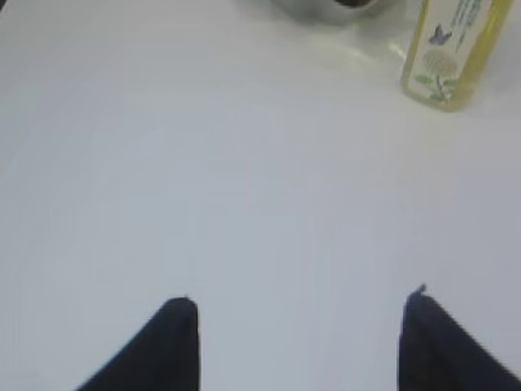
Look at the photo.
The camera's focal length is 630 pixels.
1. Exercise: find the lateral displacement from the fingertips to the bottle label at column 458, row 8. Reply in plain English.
The left/right displacement of the bottle label at column 458, row 8 relative to the tool tip is 110 mm to the right.
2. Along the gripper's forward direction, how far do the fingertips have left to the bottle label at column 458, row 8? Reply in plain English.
The axial distance from the jaws to the bottle label at column 458, row 8 is 340 mm.
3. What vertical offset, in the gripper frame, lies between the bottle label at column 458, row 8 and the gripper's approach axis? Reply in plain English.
Aligning the fingers with the bottle label at column 458, row 8, as seen in the wrist camera, takes a vertical move of 23 mm up.
